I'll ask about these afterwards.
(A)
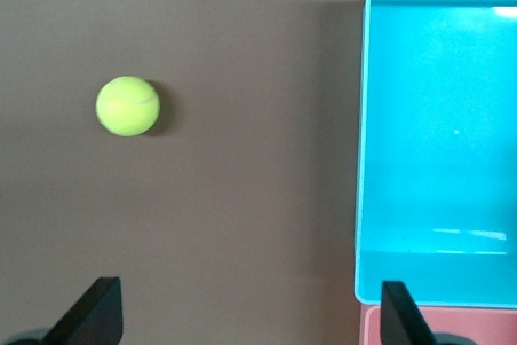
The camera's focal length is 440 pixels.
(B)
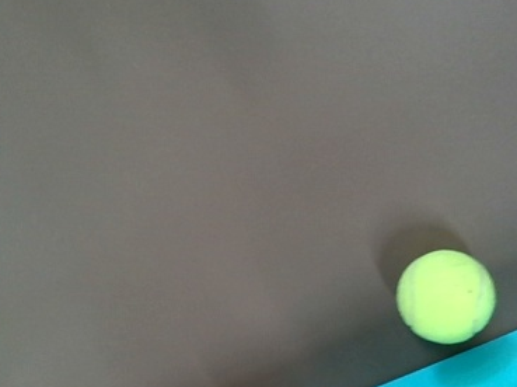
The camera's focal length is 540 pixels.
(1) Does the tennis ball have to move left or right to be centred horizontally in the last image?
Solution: Left
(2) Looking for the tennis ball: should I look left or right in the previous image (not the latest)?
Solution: Left
